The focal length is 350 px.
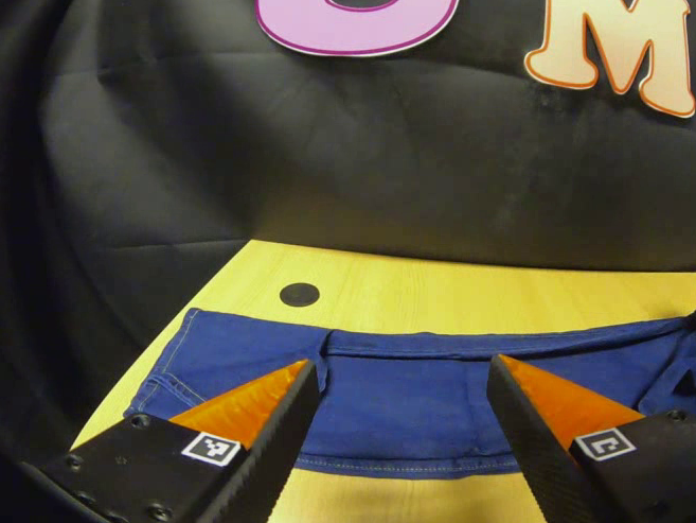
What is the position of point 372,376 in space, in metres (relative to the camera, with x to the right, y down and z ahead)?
(0.021, 0.133, 0.328)

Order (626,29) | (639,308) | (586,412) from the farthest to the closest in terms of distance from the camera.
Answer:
1. (639,308)
2. (626,29)
3. (586,412)

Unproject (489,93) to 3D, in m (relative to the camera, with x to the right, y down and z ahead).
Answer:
(0.164, -0.226, 0.331)

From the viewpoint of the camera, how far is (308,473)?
8.86 inches

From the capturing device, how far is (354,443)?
249 millimetres

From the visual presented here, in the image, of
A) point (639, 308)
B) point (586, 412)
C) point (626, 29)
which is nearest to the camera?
point (586, 412)

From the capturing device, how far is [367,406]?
0.29 meters

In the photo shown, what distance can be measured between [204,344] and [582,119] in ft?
1.85

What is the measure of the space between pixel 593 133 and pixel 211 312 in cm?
57.1

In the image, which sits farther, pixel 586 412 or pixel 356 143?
pixel 356 143

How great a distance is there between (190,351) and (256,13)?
1.544ft

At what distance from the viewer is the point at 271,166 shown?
0.46 m

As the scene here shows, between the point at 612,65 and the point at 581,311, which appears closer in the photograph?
the point at 612,65

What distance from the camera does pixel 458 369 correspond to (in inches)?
12.94

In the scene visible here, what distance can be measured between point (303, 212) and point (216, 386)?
310mm

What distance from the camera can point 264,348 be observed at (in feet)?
1.20

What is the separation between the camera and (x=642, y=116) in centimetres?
28.4

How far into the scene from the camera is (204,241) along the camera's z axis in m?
0.56

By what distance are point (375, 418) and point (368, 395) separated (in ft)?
0.11

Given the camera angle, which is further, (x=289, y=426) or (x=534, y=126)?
(x=534, y=126)

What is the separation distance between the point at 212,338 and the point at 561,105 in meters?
0.54

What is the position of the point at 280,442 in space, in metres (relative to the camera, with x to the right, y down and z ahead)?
(-0.024, 0.065, 0.092)

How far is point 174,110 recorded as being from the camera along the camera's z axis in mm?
419
